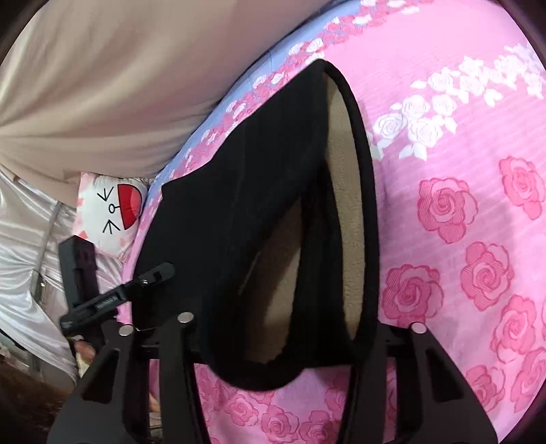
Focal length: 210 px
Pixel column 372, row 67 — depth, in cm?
around 15.6 cm

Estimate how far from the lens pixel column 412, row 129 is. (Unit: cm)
around 11.1 cm

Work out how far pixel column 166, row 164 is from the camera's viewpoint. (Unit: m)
around 0.677 m

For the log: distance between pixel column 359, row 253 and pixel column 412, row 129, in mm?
around 101 mm

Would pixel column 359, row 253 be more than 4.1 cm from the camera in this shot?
yes

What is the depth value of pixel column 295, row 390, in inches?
around 3.9 in

